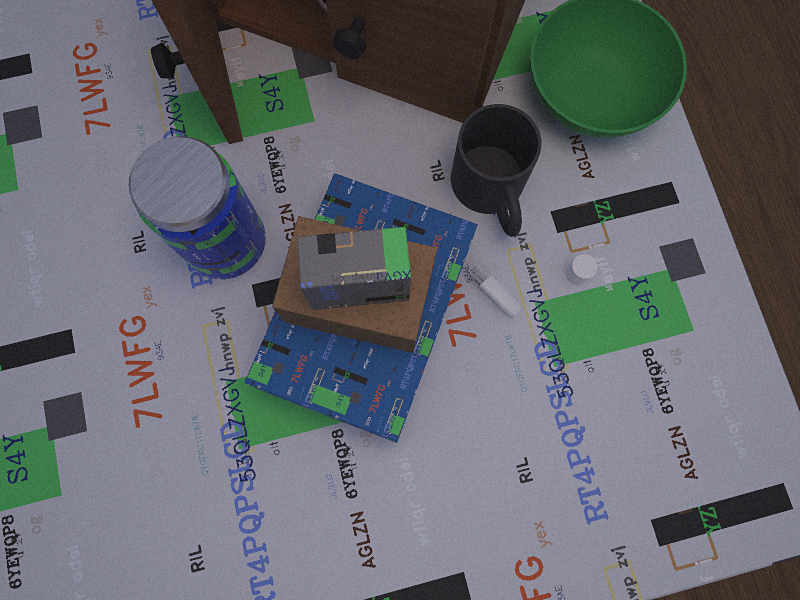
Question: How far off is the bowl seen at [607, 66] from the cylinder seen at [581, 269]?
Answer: Approximately 21.6cm

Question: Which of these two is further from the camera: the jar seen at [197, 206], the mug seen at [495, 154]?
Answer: The mug

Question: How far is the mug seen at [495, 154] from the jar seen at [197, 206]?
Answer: Approximately 29.1cm

